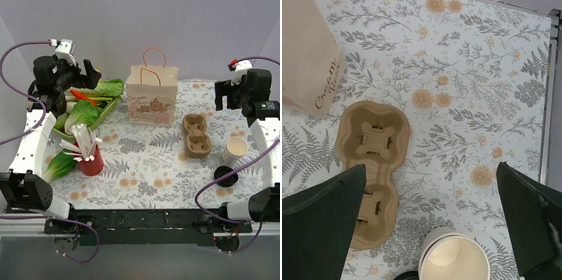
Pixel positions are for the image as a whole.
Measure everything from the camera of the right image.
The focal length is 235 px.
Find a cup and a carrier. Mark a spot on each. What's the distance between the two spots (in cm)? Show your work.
Cup: pixel (453, 259), depth ≈ 37.1 cm
Carrier: pixel (370, 167), depth ≈ 34.7 cm
Difference across the image ≈ 19.6 cm
Depth difference = 37.1 - 34.7 = 2.4 cm
Total distance = sqrt(difference across the image^2 + depth difference^2) = sqrt(19.6^2 + 2.4^2) = 19.7 cm
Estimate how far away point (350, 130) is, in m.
0.36
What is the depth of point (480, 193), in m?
0.43
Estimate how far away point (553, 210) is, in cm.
8.0
